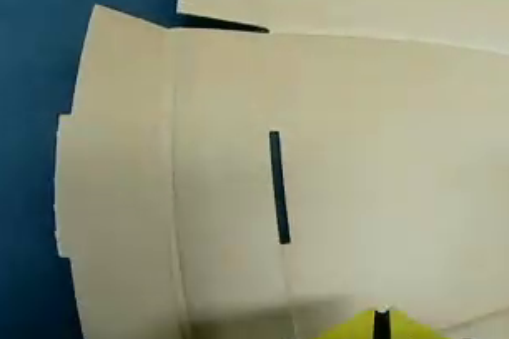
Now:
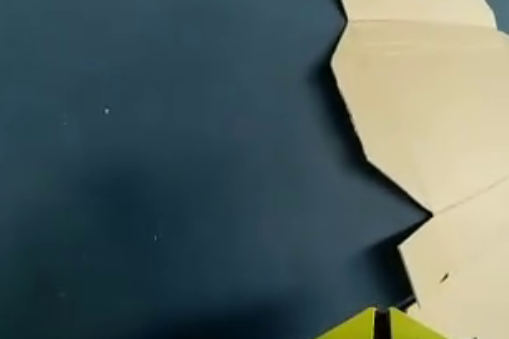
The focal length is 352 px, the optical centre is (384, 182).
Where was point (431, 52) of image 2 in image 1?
out of view
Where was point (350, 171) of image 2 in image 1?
out of view
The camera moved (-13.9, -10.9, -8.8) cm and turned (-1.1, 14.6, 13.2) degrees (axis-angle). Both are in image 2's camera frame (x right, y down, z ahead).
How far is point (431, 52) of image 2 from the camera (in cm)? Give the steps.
Same point in image 1: out of view, so can't triangulate
Estimated depth: about 25.3 cm
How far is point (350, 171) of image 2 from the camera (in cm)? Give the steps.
Same point in image 1: out of view, so can't triangulate
Estimated depth: about 18.9 cm
